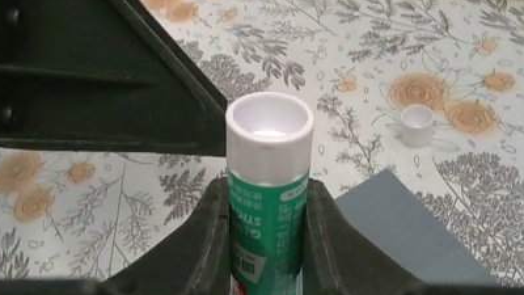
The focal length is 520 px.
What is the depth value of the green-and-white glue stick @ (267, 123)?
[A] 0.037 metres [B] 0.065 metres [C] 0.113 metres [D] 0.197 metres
C
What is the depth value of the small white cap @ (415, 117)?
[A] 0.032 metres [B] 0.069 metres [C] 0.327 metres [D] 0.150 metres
C
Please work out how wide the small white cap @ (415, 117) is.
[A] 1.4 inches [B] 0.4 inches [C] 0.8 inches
C
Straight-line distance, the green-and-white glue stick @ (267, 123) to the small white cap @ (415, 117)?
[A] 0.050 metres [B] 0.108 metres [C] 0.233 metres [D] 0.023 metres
C
